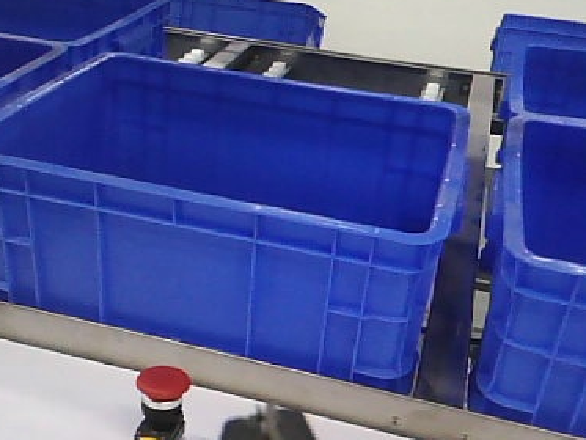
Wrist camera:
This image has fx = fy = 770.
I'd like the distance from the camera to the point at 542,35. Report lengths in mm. 1699 mm
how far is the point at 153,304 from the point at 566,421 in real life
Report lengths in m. 0.349 m
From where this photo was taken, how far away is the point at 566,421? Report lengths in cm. 61.3 cm
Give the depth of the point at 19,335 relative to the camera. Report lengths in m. 0.702 m
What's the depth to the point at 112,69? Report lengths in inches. 35.4 in
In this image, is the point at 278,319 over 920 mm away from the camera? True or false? false
